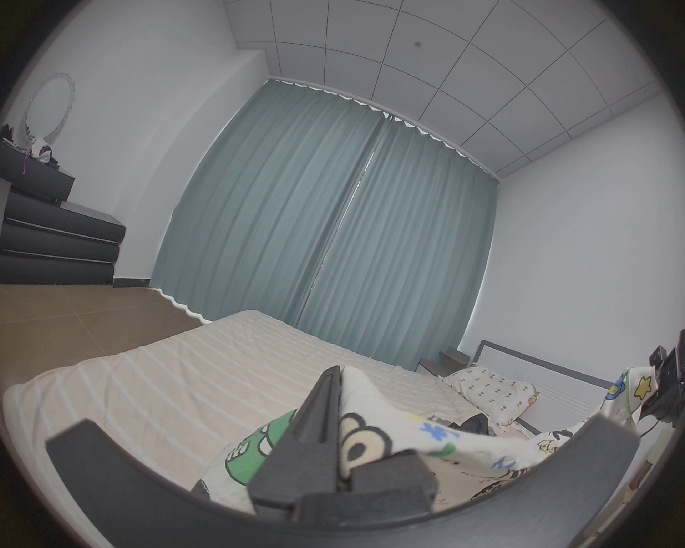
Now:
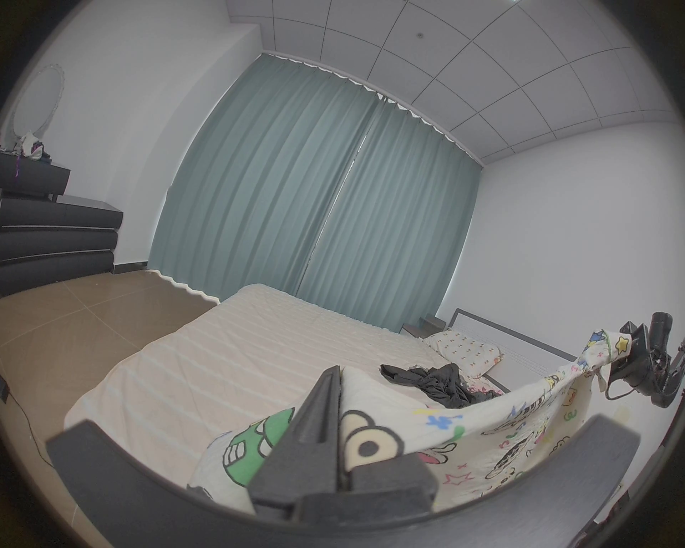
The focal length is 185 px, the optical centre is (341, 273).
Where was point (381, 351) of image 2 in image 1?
[388, 398]
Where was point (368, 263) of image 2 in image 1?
[378, 291]
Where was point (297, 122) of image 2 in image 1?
[302, 144]
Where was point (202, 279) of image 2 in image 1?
[202, 301]
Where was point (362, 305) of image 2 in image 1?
[371, 338]
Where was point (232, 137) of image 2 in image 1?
[237, 161]
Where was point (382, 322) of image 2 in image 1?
[394, 358]
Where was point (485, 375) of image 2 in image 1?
[517, 419]
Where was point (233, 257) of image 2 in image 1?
[232, 282]
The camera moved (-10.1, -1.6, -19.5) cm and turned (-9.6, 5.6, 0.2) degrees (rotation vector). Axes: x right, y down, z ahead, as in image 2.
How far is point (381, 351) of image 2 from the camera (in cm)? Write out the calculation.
Same point in image 1: (388, 398)
Lens distortion: too large to triangulate
Estimated depth ~ 108.2 cm
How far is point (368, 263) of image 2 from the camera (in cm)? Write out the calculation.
Same point in image 1: (378, 291)
Lens distortion: small
With the camera's turn undone = (378, 291) rotated by (9.6, -5.6, -0.2) degrees = (359, 260)
Disparity in x = 359 - 368 = -9 px, too small to triangulate
Estimated depth ~ 184.5 cm
